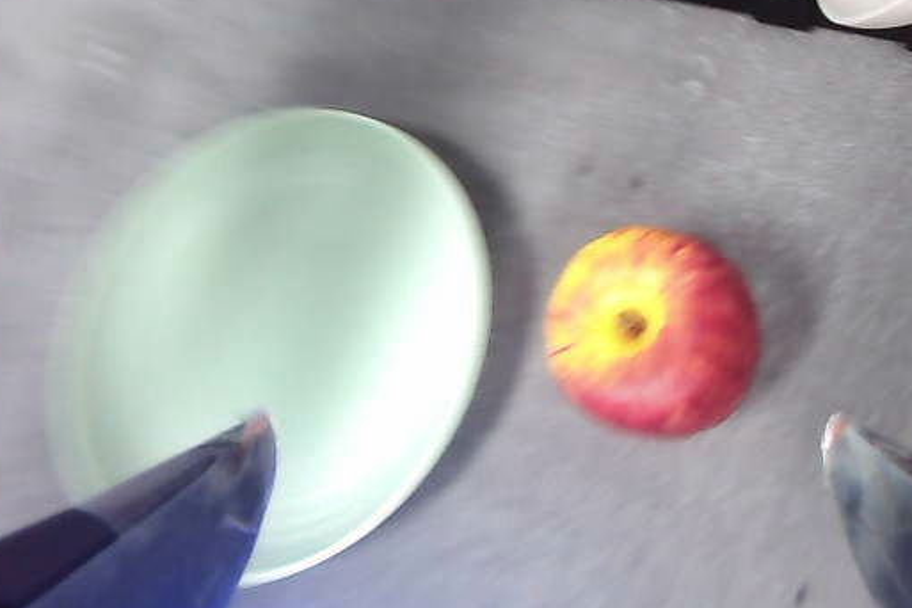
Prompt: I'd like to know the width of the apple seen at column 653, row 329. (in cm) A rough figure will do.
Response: About 7 cm across.

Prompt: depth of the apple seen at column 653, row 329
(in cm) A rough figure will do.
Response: Roughly 25 cm.

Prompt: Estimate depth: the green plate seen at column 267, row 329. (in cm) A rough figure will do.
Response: Approximately 36 cm.

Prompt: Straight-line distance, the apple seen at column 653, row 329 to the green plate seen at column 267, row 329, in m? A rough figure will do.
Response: About 0.20 m apart.

